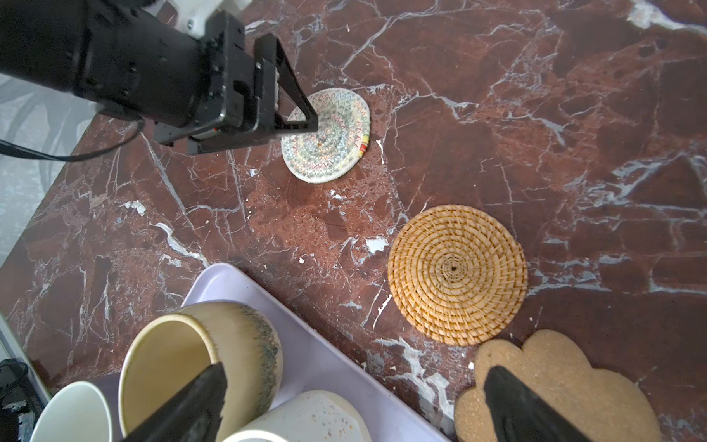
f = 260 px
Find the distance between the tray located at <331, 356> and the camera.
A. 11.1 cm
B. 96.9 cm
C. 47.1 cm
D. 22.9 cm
D
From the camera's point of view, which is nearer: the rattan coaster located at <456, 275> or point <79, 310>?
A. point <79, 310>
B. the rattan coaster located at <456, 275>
B
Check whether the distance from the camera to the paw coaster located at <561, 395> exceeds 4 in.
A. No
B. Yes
B
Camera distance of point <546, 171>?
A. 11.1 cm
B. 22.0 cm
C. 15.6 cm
B
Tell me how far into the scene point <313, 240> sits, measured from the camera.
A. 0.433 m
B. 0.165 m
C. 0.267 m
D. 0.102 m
C
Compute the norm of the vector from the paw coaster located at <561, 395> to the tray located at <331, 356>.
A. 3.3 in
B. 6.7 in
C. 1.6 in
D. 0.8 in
B
